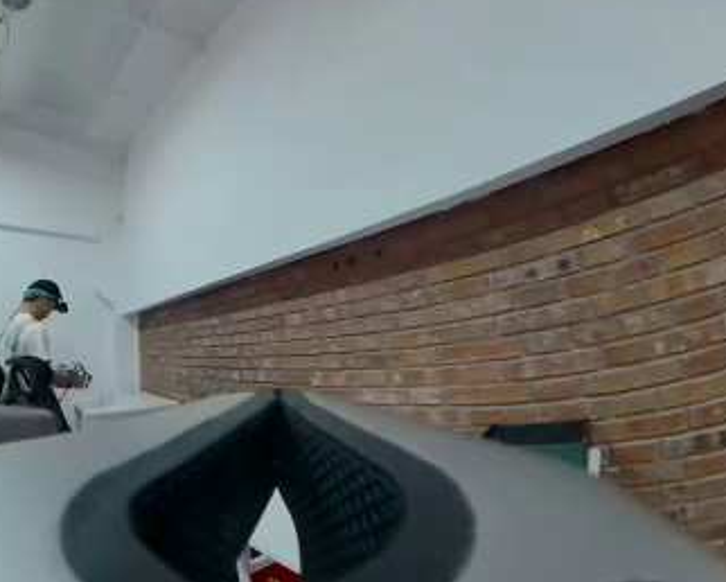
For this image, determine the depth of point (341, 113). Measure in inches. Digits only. 42.3
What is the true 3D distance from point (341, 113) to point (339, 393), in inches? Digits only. 39.1
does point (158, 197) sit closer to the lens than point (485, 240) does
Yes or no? no
